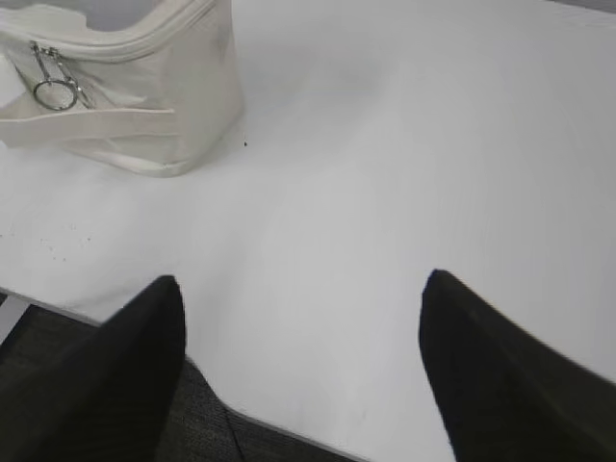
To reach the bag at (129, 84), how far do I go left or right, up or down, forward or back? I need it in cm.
left: 12.3 cm; up: 1.6 cm; forward: 25.8 cm
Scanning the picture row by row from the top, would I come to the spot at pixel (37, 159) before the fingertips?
yes
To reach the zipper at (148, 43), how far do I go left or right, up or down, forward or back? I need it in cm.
left: 10.2 cm; up: 4.4 cm; forward: 24.7 cm
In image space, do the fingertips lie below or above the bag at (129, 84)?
below
